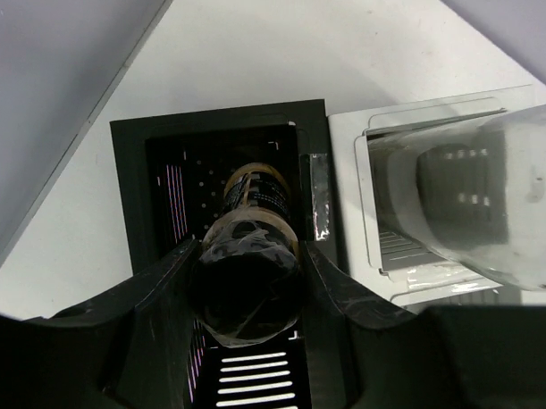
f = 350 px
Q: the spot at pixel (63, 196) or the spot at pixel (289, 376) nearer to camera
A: Closer: the spot at pixel (289, 376)
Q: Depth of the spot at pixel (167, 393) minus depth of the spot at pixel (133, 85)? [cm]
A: Roughly -19.6 cm.
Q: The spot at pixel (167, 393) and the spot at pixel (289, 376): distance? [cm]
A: About 16.7 cm, straight-line.
